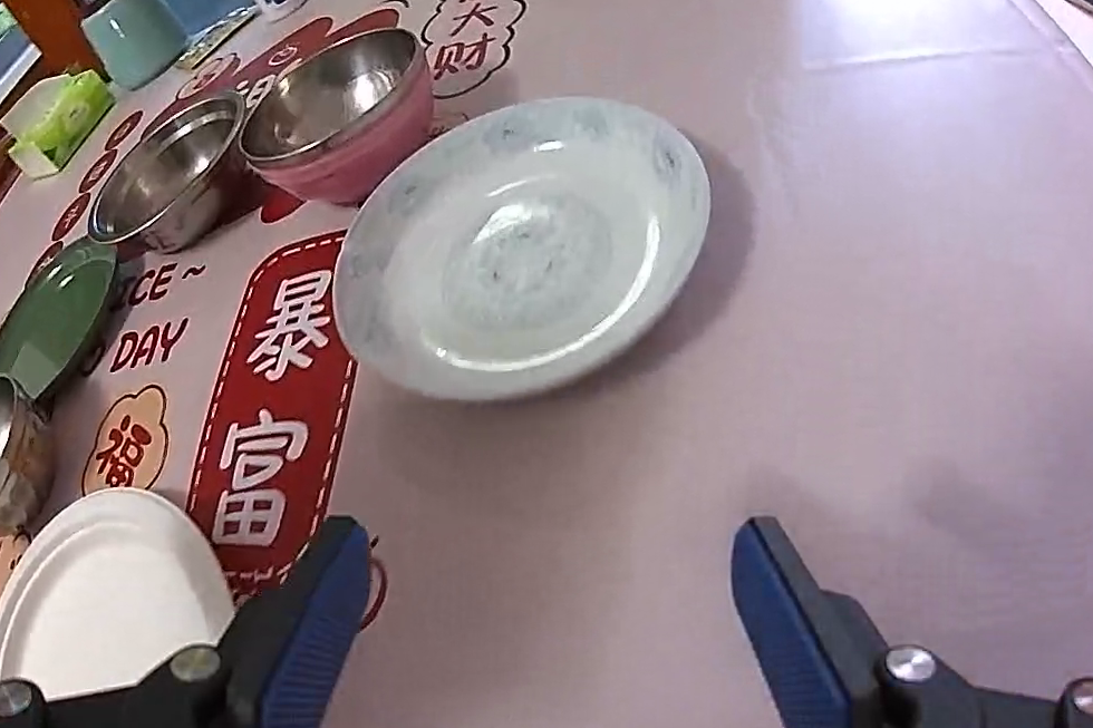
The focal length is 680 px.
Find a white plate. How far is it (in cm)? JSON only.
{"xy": [525, 248], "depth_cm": 31.8}
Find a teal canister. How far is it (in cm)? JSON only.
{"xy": [135, 36], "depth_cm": 65.2}
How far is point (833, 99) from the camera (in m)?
0.325
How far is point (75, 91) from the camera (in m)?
0.656
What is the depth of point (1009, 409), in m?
0.212
